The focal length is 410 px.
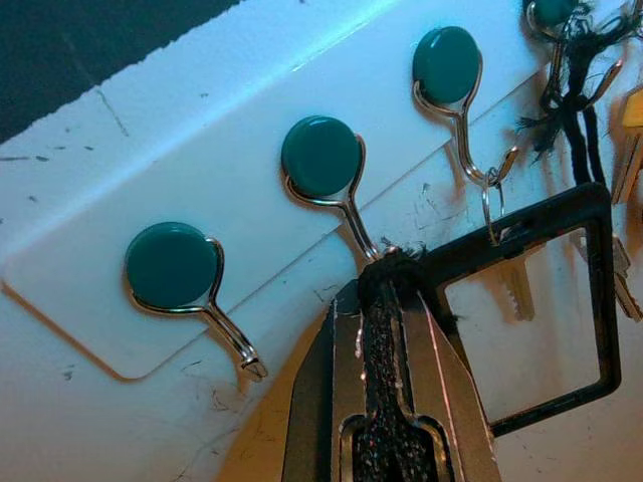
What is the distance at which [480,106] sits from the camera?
121 mm

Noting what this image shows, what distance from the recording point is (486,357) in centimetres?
15.8

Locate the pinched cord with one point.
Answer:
(387, 283)

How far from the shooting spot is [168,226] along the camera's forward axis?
0.093m

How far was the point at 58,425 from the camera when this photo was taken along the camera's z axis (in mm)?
98

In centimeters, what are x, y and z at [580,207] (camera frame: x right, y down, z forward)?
(8.1, -1.0, 12.6)

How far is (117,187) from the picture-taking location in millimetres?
89

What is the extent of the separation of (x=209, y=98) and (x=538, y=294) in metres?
0.135

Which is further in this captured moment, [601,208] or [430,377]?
[601,208]

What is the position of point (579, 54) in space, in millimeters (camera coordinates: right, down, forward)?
(77, -55, 121)

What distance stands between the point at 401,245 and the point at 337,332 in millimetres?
50

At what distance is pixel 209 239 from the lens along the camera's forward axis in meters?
0.098

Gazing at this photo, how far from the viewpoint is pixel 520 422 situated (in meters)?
0.172

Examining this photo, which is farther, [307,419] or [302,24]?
[302,24]

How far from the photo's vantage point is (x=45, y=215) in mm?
85

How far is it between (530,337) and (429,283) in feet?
0.293

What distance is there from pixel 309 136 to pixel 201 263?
40mm

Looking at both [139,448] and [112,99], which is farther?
[139,448]
